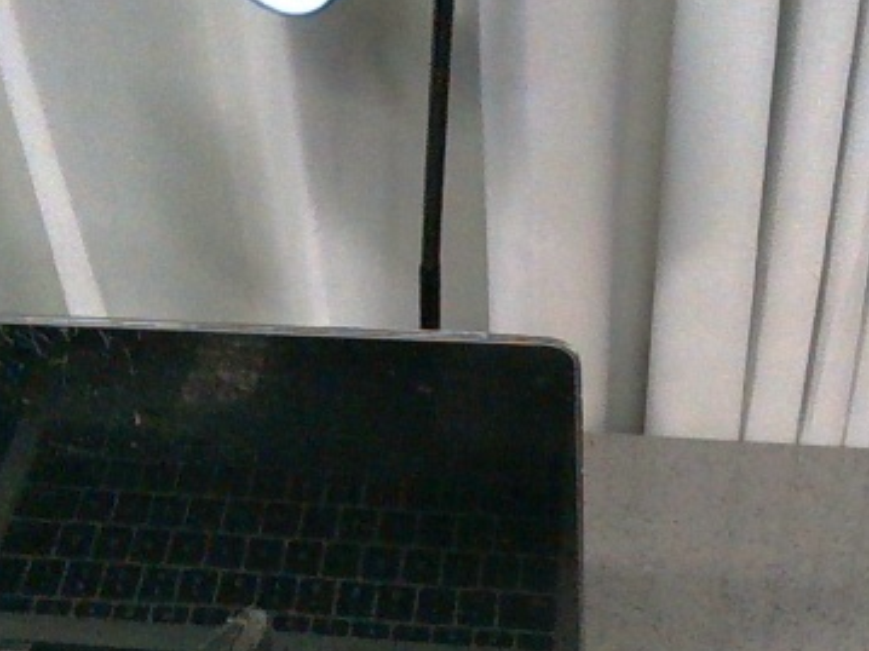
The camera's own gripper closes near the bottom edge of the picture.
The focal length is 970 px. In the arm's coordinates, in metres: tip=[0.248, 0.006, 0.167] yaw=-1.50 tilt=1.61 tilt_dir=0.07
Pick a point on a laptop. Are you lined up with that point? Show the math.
Laptop: at (398, 601)
Where the gripper would land, going straight down: below the picture
Gap right in the picture: about -0.082 m
Gap up in the picture: about 0.226 m
Picture right, in the arm's axes = (cos(yaw), sin(yaw)) = (cos(-1.50), sin(-1.50)) = (0.071, -0.997)
Picture up, in the arm's axes = (-sin(yaw), cos(yaw)) = (0.997, 0.071)
Move = gap right * picture right + gap up * picture up = -0.082 * (0.071, -0.997) + 0.226 * (0.997, 0.071) = (0.220, 0.098) m
Target = tip + move = (0.248, 0.006) + (0.220, 0.098) = (0.468, 0.104) m
Distance to move = sqrt(0.220^2 + 0.098^2) = 0.241 m
Lined up (within 0.02 m)? 0.241 >= 0.02, so no
